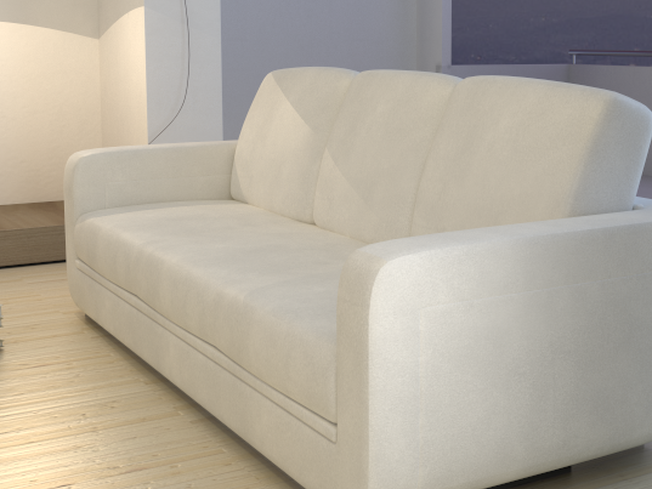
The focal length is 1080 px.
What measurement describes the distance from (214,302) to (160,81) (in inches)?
92.7

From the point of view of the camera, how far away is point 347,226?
3122 mm

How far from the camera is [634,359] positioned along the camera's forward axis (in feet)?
7.45

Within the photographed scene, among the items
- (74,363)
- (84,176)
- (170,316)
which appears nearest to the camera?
(170,316)

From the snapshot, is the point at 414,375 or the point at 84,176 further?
the point at 84,176

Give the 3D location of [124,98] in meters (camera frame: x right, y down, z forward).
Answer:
(-0.93, -0.67, 5.04)

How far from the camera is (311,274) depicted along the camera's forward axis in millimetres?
2630

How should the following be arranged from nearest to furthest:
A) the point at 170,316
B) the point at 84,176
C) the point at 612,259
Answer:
1. the point at 612,259
2. the point at 170,316
3. the point at 84,176

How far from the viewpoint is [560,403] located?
2187 millimetres

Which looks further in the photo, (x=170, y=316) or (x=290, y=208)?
(x=290, y=208)

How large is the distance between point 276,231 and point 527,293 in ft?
4.10

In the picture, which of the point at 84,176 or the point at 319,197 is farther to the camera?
the point at 84,176

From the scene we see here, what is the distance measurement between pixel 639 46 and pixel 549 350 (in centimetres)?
845

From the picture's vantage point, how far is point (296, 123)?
3.53 meters

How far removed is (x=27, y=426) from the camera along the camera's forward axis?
9.06 feet

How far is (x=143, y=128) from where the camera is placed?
4817mm

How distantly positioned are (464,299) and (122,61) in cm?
335

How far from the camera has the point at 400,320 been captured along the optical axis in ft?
6.47

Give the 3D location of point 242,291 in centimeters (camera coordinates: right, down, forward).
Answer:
(-19, 11, 253)

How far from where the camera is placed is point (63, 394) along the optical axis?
2.99 m

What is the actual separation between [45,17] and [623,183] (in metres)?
3.59

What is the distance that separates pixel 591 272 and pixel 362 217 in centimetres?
99

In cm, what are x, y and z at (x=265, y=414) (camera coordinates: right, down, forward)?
(-13, 37, 240)
